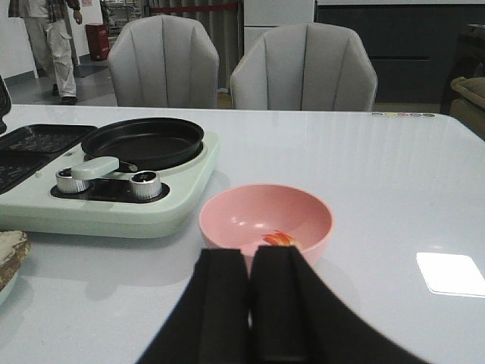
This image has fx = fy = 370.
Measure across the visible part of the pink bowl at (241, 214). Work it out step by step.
Real span ≈ 12.7 cm
Edges: (201, 229), (332, 221)
Span in the image = √((332 - 201)² + (229 - 221)²) = 131 px
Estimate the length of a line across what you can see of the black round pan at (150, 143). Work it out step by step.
Real span ≈ 15.5 cm
Edges: (82, 148), (201, 141)
Span in the image = √((201 - 82)² + (148 - 141)²) = 119 px
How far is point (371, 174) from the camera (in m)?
0.583
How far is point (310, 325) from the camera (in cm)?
7.9
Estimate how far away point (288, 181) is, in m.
0.564
